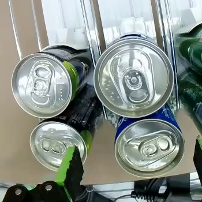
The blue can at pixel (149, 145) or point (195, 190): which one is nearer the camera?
The blue can at pixel (149, 145)

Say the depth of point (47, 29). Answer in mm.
256 millimetres

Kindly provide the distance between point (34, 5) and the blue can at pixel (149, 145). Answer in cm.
23.0 centimetres

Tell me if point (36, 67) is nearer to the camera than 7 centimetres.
No

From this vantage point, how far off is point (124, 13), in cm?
23.9 centimetres

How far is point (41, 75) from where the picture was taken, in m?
0.154 metres

